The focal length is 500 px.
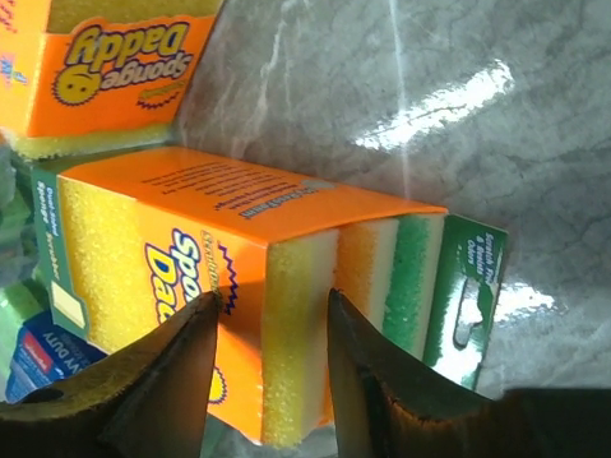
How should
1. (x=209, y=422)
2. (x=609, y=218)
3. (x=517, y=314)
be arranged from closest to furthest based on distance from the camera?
(x=609, y=218) < (x=517, y=314) < (x=209, y=422)

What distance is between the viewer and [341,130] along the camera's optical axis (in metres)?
0.18

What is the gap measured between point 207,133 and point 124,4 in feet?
0.22

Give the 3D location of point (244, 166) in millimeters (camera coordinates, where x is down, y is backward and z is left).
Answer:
(-24, -197, 24)

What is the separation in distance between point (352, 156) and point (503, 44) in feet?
0.20

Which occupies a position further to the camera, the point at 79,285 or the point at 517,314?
the point at 79,285

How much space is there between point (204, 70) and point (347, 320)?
0.462 ft

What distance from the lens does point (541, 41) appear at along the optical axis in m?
0.14

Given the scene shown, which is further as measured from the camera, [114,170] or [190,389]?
[114,170]

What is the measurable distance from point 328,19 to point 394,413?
0.15 metres

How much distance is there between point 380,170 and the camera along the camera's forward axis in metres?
0.18

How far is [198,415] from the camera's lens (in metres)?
0.12

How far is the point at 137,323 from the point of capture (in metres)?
0.17

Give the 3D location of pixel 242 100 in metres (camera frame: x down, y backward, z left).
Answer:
(-0.052, -0.205, 0.026)

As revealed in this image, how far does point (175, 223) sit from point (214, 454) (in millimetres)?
193

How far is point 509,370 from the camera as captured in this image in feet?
0.57

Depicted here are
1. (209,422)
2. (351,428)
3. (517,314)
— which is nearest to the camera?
(351,428)

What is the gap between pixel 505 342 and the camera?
171 millimetres

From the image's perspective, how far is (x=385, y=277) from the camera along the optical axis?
0.16 m

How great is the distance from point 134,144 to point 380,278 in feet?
0.41

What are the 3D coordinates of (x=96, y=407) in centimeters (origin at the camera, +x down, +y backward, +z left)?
(2.4, -6.4, 2.8)

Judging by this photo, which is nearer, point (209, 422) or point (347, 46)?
point (347, 46)

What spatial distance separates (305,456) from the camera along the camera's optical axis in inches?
9.56
